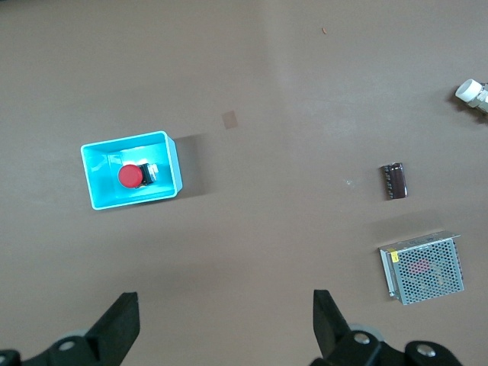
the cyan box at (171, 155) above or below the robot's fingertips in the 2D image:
Above.
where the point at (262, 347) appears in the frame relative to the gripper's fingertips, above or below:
Below.
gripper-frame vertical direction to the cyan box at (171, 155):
Up.
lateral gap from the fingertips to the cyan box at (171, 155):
Left: 12 centimeters.
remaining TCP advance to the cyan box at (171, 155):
34 centimeters.
